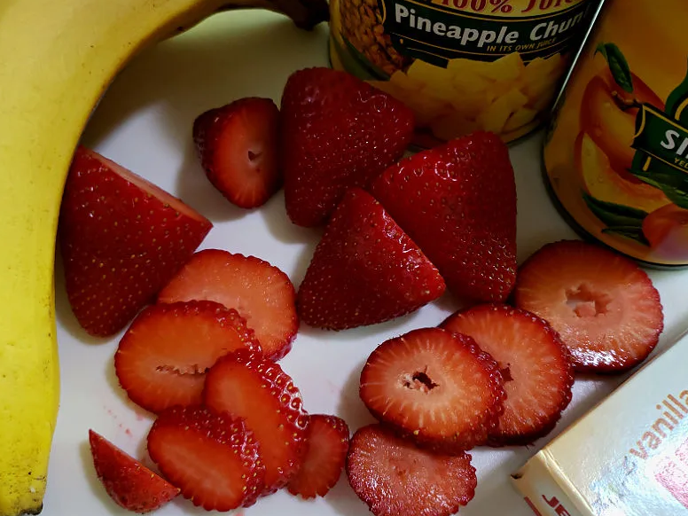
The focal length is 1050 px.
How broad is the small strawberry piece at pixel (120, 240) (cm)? 4.2 centimetres.
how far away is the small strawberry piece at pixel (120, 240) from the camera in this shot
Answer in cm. 26.5 centimetres.
